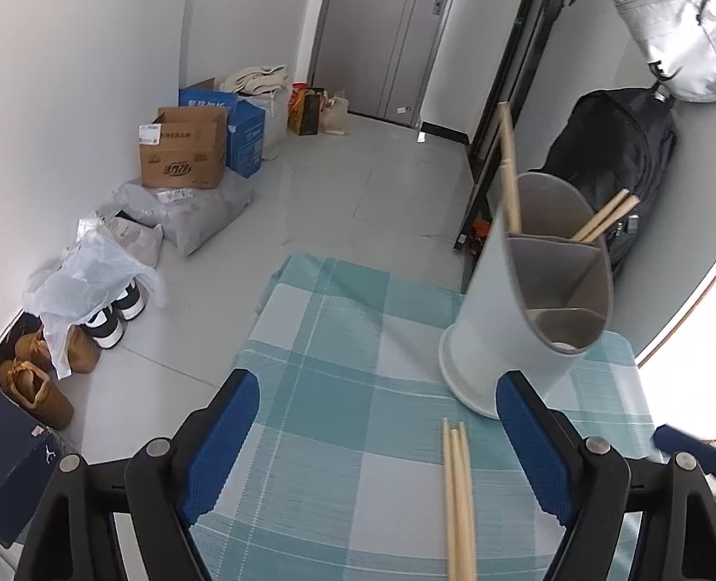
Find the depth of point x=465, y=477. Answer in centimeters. Around 22.0 centimetres.
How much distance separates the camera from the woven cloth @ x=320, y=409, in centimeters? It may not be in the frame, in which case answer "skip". 24.7 centimetres, roughly.
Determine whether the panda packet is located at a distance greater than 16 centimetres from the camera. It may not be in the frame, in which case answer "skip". skip
